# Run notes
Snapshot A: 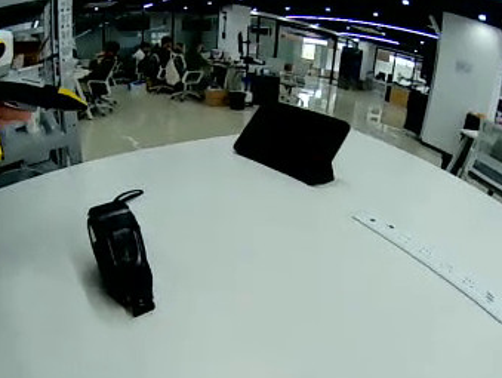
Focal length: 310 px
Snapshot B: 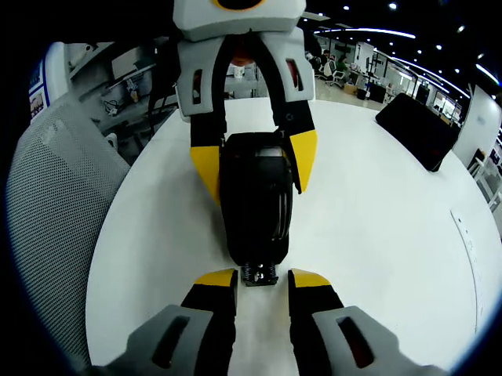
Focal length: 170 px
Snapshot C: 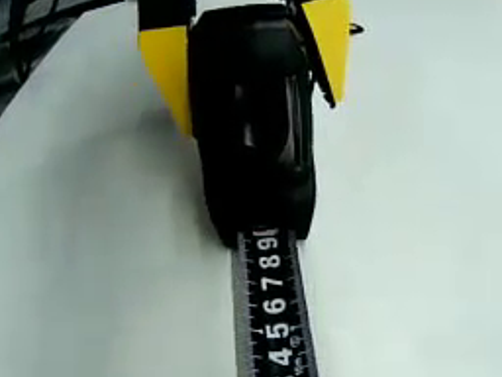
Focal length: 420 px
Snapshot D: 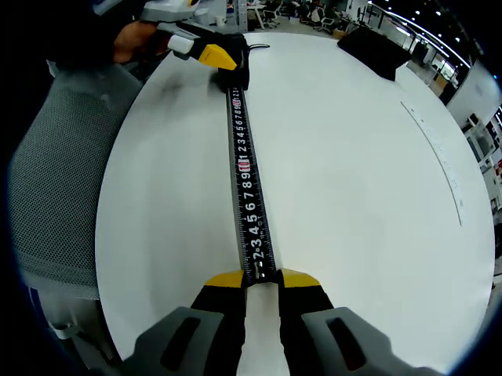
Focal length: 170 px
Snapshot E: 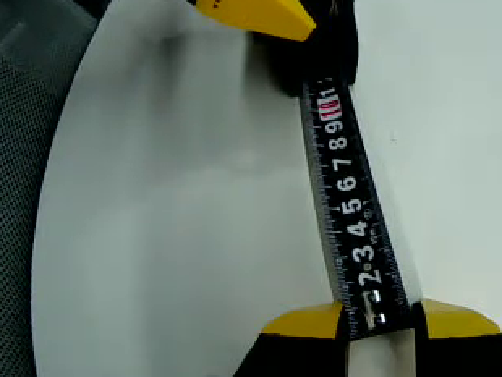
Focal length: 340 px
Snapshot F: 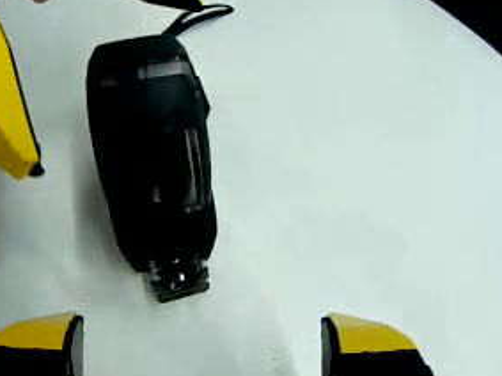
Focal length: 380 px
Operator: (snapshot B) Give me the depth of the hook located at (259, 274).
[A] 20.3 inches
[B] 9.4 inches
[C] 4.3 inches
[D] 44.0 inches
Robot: C
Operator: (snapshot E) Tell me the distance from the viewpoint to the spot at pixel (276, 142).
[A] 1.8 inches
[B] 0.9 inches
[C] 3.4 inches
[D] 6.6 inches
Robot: D
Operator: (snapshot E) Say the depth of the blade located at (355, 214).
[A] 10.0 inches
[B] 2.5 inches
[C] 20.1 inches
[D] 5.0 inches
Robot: D
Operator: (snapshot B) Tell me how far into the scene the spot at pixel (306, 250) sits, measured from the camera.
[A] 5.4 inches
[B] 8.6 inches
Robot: A
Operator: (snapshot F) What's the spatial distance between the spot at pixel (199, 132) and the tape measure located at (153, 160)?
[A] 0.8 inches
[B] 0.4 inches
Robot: A
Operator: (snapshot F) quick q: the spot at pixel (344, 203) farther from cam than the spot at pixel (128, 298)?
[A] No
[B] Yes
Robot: B
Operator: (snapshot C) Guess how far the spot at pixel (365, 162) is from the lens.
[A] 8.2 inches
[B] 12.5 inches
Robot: A
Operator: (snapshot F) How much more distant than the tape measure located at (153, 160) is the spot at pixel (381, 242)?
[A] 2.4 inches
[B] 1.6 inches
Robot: A
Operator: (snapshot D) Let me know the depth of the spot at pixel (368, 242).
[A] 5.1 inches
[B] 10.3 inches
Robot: A
